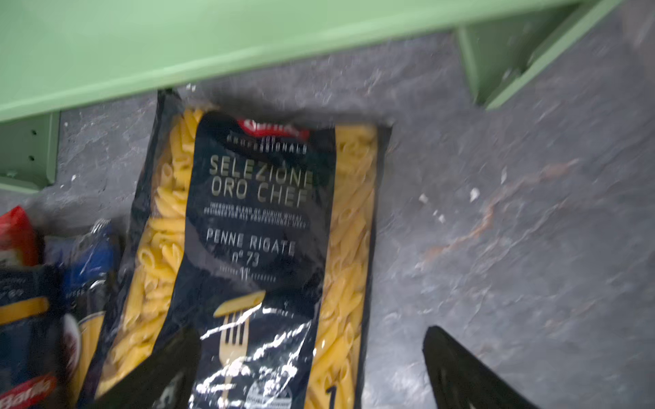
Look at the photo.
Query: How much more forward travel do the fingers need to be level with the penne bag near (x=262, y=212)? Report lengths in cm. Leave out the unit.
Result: 8.3
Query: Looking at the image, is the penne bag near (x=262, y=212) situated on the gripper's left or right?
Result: left
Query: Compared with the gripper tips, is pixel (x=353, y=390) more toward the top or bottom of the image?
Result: bottom
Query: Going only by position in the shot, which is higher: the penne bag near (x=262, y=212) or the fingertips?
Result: the penne bag near (x=262, y=212)
